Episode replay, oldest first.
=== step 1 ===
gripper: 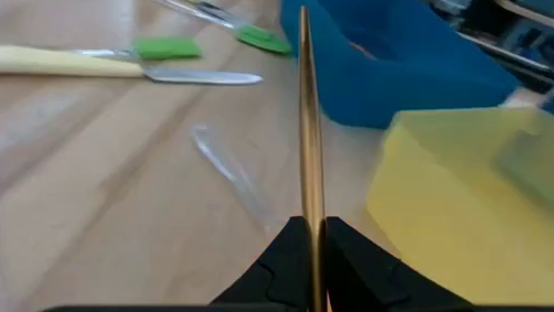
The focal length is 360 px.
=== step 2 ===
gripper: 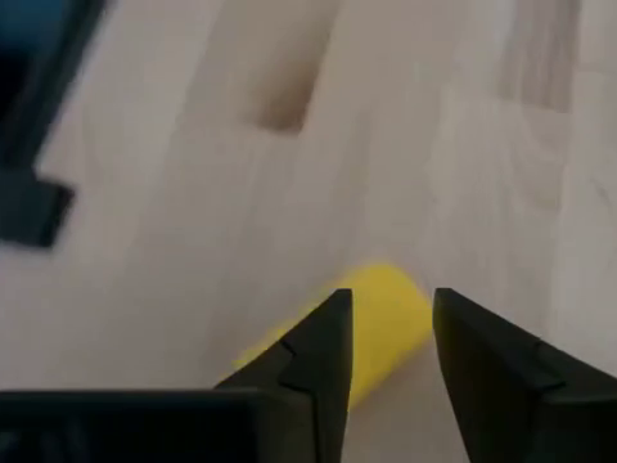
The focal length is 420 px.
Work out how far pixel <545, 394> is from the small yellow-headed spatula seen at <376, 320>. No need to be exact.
~3 in.
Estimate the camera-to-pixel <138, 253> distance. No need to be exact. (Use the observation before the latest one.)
~7 in.
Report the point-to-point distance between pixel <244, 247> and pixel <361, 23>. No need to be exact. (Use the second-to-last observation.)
~17 in.
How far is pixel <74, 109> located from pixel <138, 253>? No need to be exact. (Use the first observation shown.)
~5 in.
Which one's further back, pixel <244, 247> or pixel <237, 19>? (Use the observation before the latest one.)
Pixel <237, 19>.
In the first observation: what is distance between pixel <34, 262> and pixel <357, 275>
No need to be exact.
~6 in.
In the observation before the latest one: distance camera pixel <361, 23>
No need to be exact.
~21 in.
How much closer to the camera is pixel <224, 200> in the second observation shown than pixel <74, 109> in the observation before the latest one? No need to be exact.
4 in.
